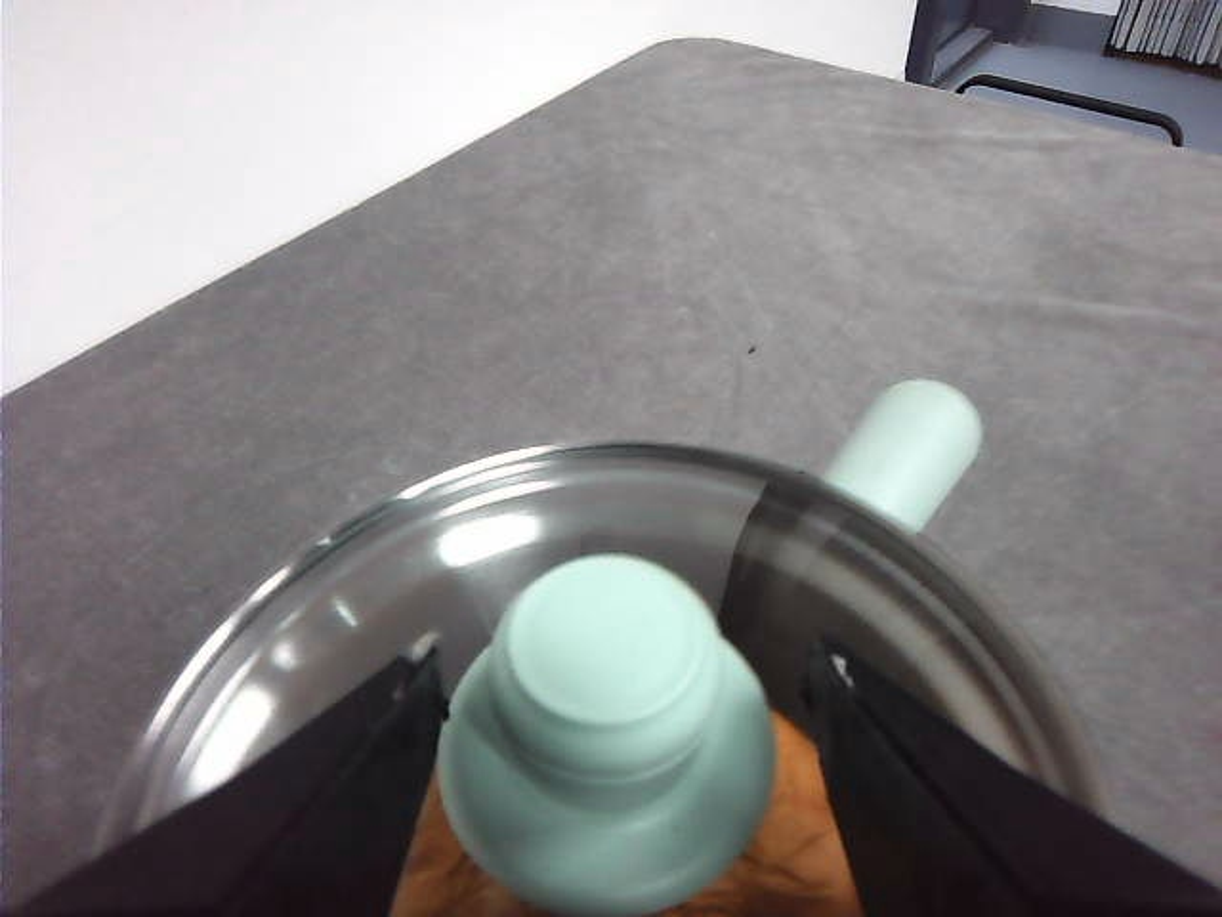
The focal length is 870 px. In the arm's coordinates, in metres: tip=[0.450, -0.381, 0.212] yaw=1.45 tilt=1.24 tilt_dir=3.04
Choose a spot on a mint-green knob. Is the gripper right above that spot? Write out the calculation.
Mint-green knob: at (608, 726)
Where the gripper would land: (632, 667)
Offset right in the image ~ -0.003 m
Offset up in the image ~ -0.015 m
Image right, in the arm's axes = (cos(yaw), sin(yaw)) = (cos(1.45), sin(1.45)) = (0.121, 0.993)
Image up, in the arm's axes = (-sin(yaw), cos(yaw)) = (-0.993, 0.121)
Move = offset right * image right + offset up * image up = -0.003 * (0.121, 0.993) + (-0.015) * (-0.993, 0.121) = (0.015, -0.005) m
Goal = tip + move = (0.450, -0.381) + (0.015, -0.005) = (0.465, -0.386) m
Length of the move = sqrt(0.015**2 + (-0.005)**2) = 0.016 m
Lined up (within 0.02 m)? 0.016 < 0.02, so yes
